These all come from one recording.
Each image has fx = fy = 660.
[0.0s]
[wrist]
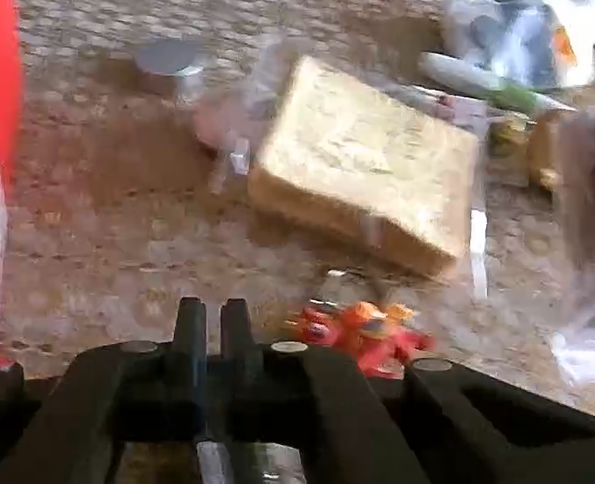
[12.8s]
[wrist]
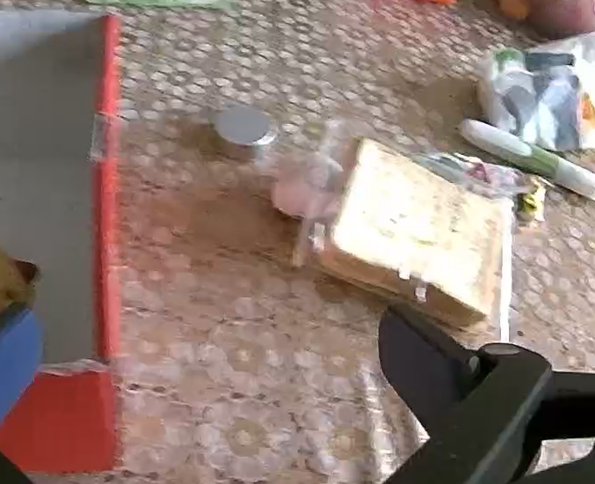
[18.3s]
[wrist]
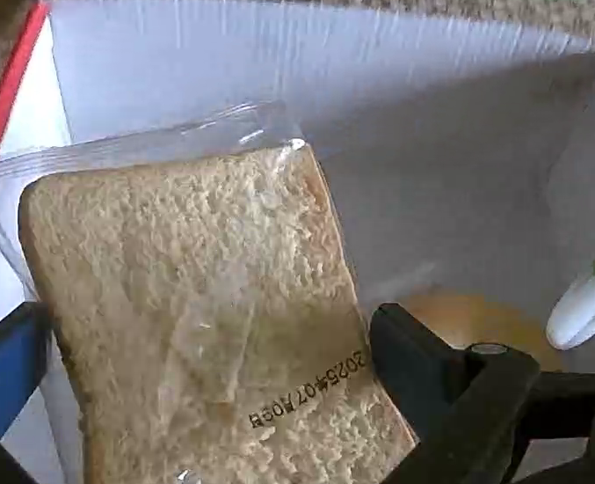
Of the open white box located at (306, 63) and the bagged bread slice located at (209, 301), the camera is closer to the bagged bread slice.
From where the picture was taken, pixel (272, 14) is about 11 in away.
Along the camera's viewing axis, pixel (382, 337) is 6 in out.
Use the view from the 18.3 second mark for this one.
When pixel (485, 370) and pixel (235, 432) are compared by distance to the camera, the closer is pixel (485, 370).
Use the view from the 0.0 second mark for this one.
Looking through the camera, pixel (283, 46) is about 16 in away.
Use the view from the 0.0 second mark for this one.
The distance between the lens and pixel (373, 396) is 4 in.
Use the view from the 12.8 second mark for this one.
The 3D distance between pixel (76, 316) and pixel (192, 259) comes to 3 in.
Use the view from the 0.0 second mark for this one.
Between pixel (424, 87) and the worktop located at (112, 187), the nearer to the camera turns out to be the worktop located at (112, 187).
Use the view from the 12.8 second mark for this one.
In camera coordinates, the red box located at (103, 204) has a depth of 9 in.
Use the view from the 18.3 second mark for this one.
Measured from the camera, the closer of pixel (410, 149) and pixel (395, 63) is pixel (395, 63).
